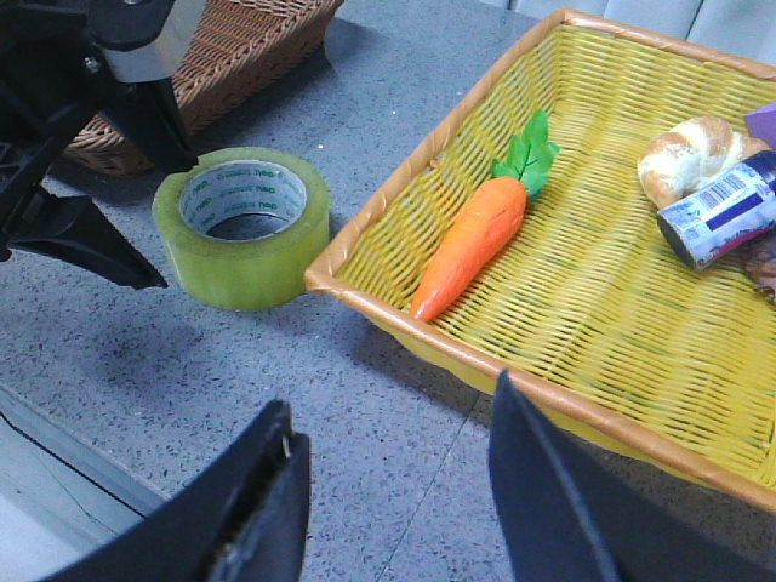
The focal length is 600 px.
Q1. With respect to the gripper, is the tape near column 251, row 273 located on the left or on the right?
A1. Left

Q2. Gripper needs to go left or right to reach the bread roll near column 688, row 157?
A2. Right

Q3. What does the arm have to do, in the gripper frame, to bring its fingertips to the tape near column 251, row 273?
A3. Left 8.5 cm; down 5.4 cm; forward 24.1 cm

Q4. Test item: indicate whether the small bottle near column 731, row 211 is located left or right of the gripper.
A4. Right

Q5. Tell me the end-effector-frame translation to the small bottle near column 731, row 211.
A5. Right 21.5 cm; down 2.4 cm; forward 27.5 cm

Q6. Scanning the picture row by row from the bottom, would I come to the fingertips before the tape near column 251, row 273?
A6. Yes

